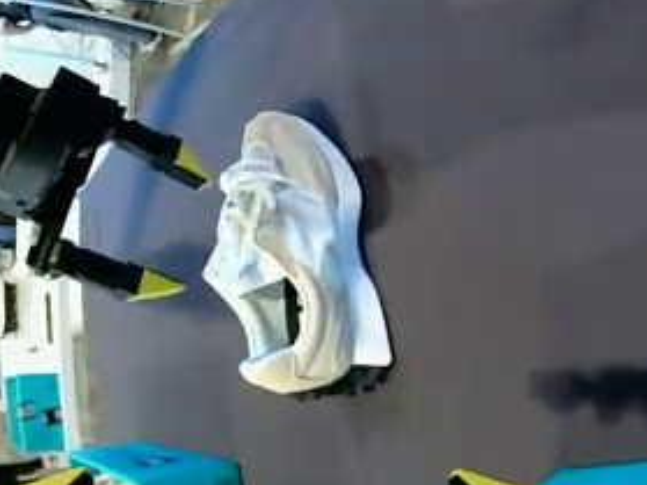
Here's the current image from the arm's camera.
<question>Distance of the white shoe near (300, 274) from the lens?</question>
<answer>38.1 centimeters.</answer>
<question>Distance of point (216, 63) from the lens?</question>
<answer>67.9 centimeters.</answer>
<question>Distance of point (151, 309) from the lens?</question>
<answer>78.2 centimeters.</answer>
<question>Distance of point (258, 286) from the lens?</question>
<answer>42.9 centimeters.</answer>
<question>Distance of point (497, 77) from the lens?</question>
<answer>35.7 centimeters.</answer>
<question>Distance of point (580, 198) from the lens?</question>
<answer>30.4 centimeters.</answer>
